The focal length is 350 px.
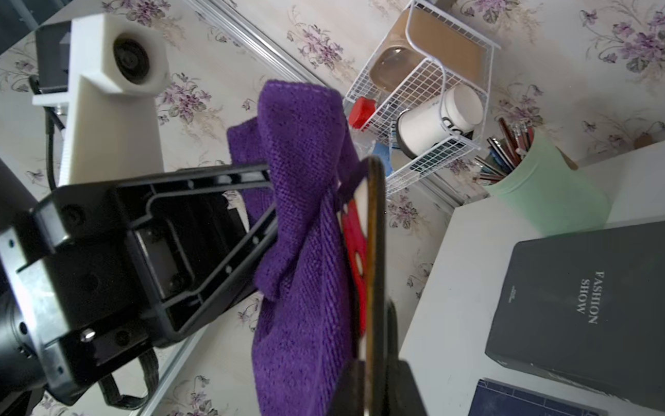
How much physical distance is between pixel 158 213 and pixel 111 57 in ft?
0.229

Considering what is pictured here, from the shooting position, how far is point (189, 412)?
0.689 meters

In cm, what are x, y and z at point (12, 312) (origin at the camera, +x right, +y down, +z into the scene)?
(-14.7, 4.4, 18.1)

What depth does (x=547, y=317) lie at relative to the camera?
42.8 centimetres

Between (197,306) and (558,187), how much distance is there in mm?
478

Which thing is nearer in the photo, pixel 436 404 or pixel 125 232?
pixel 125 232

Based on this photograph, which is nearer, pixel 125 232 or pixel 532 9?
pixel 125 232

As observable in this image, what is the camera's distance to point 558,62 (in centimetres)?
49.9

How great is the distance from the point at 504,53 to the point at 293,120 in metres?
0.548

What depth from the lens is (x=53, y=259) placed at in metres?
0.138

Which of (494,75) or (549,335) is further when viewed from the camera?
(494,75)

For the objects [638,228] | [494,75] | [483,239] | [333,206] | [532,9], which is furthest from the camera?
[483,239]

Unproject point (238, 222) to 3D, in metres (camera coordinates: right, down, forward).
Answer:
(-0.045, 0.006, 0.178)

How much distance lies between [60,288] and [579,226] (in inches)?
22.22

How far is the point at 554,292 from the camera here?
1.424 feet

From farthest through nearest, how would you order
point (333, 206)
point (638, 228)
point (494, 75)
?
1. point (494, 75)
2. point (638, 228)
3. point (333, 206)

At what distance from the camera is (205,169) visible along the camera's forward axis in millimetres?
151

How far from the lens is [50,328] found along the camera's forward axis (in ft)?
0.460

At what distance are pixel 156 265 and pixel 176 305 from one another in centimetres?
1.7

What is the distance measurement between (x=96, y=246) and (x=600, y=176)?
0.637 m

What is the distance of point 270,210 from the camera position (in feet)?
0.473

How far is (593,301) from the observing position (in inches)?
14.92

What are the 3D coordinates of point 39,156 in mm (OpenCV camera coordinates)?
(-518, -89, 673)
